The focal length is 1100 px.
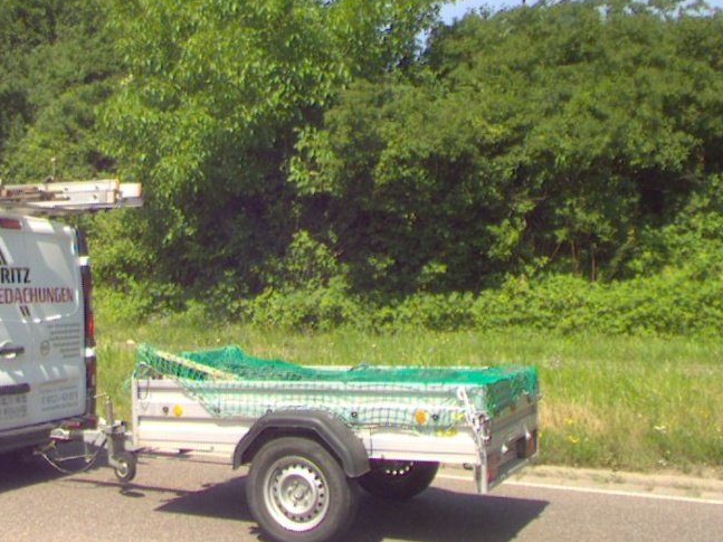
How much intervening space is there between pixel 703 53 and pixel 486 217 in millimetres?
4512

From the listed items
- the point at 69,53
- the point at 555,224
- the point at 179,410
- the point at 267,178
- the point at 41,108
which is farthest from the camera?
the point at 69,53

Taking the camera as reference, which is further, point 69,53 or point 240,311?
point 69,53

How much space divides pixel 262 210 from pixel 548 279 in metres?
5.53

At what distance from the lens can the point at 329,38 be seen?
19253mm

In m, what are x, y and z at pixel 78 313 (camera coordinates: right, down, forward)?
(-2.20, 0.32, 8.33)

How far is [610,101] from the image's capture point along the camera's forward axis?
18524 mm

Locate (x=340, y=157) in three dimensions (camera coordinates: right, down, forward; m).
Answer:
(-0.38, -1.76, 17.95)

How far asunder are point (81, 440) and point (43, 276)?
1245mm

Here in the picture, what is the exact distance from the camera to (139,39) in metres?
20.7

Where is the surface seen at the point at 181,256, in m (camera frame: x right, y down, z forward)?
(-3.66, -0.28, 22.08)

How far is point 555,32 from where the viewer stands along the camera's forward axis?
20068mm

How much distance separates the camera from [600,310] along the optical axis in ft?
57.3

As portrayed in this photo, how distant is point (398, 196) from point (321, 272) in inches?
84.7

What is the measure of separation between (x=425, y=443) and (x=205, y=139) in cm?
1358

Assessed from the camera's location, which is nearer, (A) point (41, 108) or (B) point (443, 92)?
(B) point (443, 92)

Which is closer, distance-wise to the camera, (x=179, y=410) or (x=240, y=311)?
(x=179, y=410)

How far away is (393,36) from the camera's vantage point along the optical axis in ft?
68.5

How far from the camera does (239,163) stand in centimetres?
1993

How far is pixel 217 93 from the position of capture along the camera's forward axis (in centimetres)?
1839

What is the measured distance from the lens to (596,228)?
20.5 m

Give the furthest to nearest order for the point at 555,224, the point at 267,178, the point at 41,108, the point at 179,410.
the point at 41,108
the point at 267,178
the point at 555,224
the point at 179,410

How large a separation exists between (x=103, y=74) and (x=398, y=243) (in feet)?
36.6
